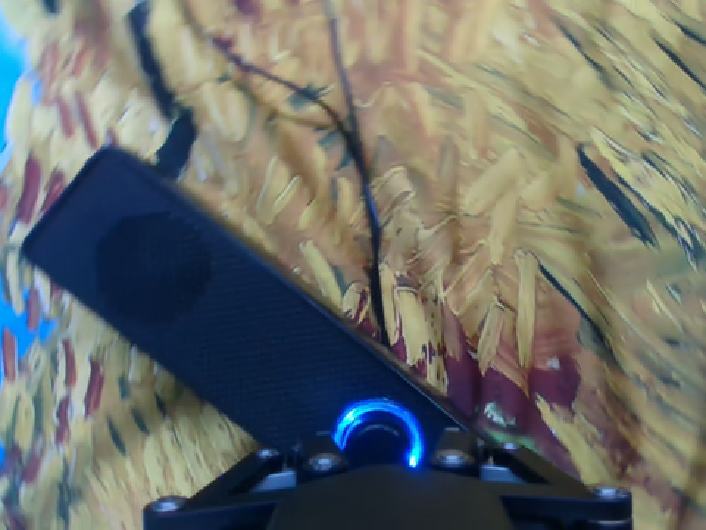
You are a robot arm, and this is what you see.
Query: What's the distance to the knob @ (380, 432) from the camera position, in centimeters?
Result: 26.9 centimeters
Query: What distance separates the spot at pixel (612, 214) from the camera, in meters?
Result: 0.332 meters
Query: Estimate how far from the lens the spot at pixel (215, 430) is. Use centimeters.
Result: 32.6 centimeters
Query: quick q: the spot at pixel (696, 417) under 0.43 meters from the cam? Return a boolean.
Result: true
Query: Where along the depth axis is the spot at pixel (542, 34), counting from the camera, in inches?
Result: 12.9 inches
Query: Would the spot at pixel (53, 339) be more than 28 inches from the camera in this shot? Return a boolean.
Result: false
